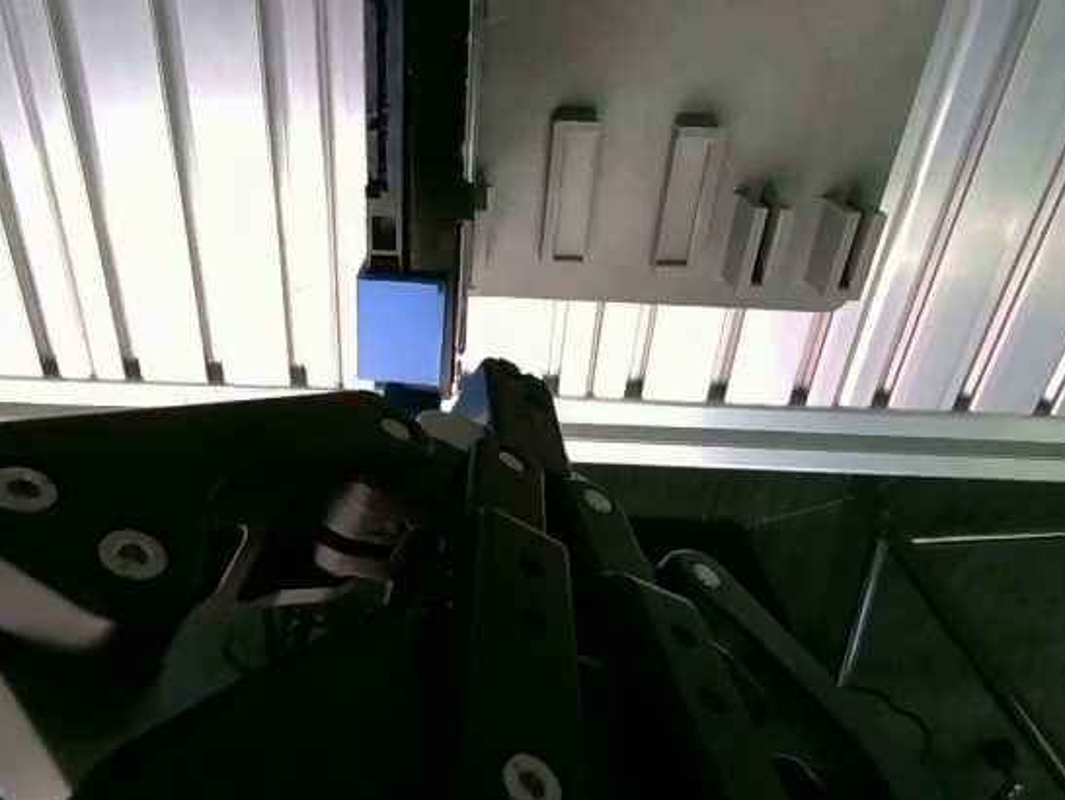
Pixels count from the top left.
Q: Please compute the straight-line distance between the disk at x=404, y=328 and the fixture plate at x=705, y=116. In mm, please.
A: 184 mm
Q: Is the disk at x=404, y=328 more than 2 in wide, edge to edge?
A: no
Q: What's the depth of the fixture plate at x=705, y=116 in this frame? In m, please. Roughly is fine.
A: 0.29 m
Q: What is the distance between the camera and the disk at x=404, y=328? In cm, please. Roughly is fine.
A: 18 cm
